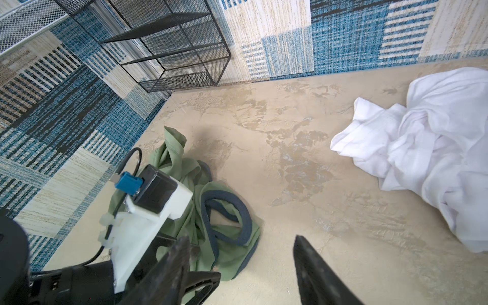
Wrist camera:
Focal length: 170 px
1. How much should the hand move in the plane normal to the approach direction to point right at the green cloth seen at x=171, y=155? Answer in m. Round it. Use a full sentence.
Aligning the claw with the green cloth seen at x=171, y=155 in the end effector's frame takes 0.14 m to the left and 0.08 m down.
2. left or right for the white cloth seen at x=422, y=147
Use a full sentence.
Measured against the claw, the white cloth seen at x=422, y=147 lies right.
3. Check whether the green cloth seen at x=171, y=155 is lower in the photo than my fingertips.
No.
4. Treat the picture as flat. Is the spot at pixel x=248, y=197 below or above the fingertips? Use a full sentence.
The spot at pixel x=248, y=197 appears above the fingertips in the picture.
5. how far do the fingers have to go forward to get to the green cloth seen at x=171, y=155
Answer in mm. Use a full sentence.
The axial distance from the jaws to the green cloth seen at x=171, y=155 is 244 mm.
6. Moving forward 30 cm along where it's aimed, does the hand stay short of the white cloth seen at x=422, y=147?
no
